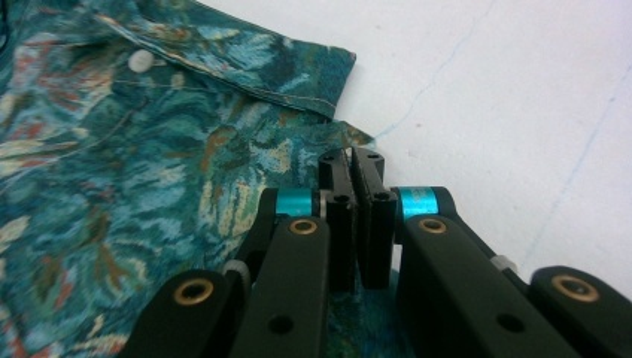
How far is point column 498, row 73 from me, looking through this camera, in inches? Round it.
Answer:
6in
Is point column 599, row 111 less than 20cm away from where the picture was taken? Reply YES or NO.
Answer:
YES
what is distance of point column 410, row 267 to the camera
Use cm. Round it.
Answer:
7cm
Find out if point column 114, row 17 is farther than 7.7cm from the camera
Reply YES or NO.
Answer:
YES
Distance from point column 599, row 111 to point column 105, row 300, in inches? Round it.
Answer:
8in
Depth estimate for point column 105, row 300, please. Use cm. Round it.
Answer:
10cm
